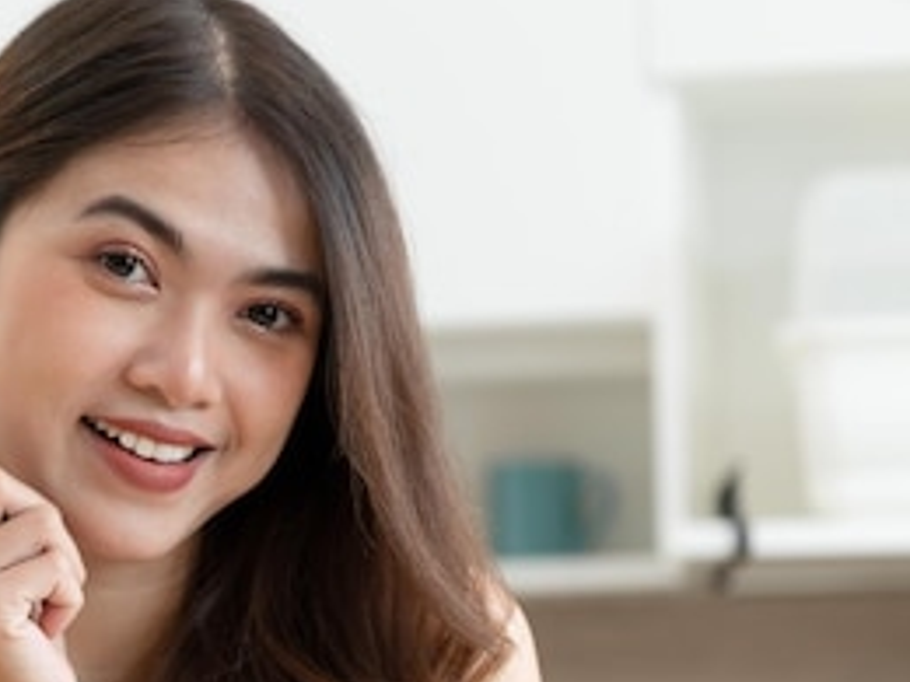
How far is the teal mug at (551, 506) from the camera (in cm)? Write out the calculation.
Endpoints: (485, 505), (617, 505)
Real span ≈ 12.9 cm
Apparent span = 617 - 485 = 132 px
Focal length ≈ 3230 px
Distance = focal length · real span / apparent span = 3230 · 12.9 / 132 = 315.7 cm
